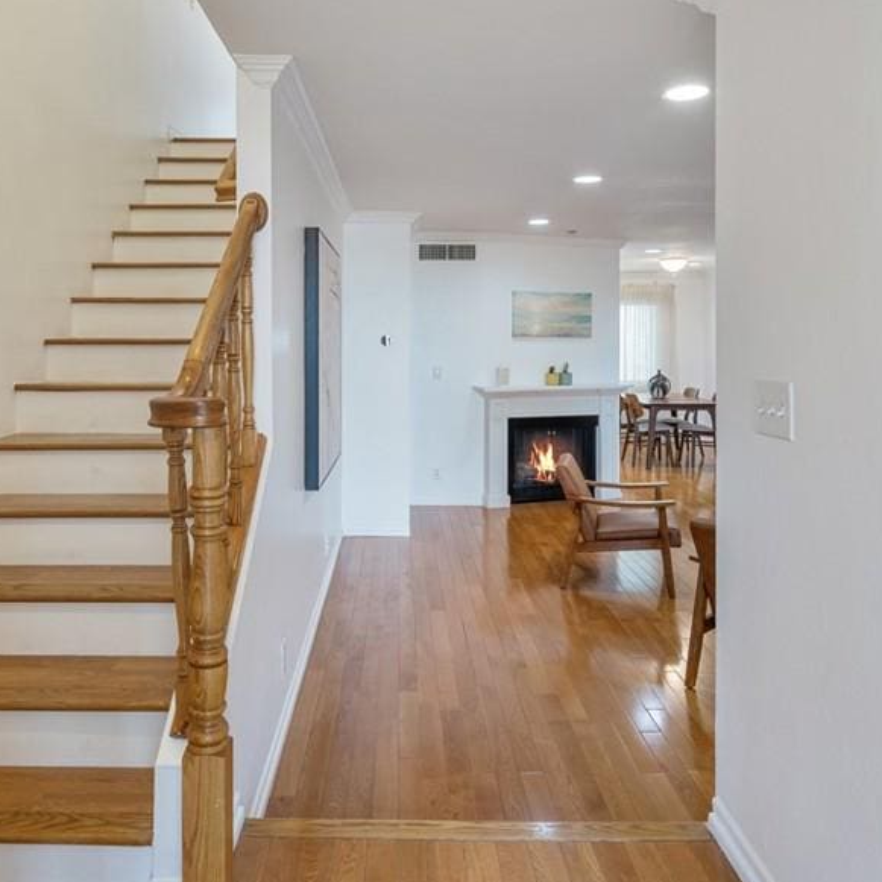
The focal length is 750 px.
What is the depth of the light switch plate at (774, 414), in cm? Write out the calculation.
Edge pixels: (774, 380), (775, 439)
Physical span ~ 12.9 cm
Span in pixels = sqrt((775 - 774)**2 + (439 - 380)**2) = 59 px
Distance from the camera = focal length * physical span / span in pixels = 750 * 12.9 / 59 = 164.0 cm
